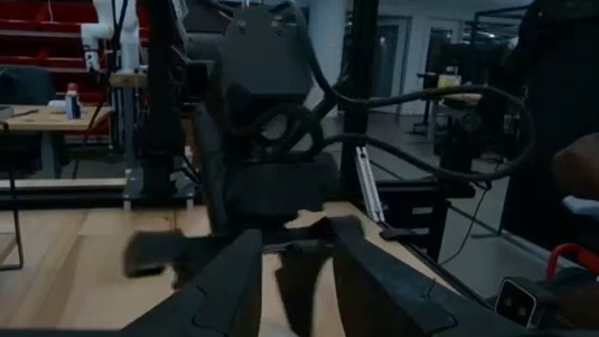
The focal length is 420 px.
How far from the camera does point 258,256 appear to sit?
9.1 cm

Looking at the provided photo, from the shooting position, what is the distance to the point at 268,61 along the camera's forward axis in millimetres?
263

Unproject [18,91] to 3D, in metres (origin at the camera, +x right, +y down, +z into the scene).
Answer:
(-2.184, -0.599, 3.115)

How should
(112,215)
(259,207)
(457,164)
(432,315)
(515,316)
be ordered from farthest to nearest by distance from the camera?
(457,164), (112,215), (515,316), (259,207), (432,315)

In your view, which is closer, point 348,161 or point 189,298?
point 189,298

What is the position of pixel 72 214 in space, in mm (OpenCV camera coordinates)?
(-382, 77, 677)

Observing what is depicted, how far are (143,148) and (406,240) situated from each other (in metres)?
0.466

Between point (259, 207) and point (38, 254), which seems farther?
point (38, 254)

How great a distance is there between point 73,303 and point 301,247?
29.1 cm

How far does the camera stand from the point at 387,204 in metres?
0.828

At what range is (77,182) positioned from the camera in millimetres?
772

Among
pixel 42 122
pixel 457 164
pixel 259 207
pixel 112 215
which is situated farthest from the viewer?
pixel 42 122

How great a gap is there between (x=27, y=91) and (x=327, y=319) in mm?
3520

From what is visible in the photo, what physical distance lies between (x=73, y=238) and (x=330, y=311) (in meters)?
0.386

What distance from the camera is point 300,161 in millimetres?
279

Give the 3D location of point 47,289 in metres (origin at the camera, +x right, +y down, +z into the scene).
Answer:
(-0.285, 0.137, 0.450)

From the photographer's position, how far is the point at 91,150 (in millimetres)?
3314

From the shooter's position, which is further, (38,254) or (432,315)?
(38,254)

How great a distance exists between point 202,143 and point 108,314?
0.788ft

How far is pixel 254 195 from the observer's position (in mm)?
278

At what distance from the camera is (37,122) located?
211.4cm

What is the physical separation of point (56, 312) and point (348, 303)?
0.429 m

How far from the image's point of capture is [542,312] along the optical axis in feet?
1.399
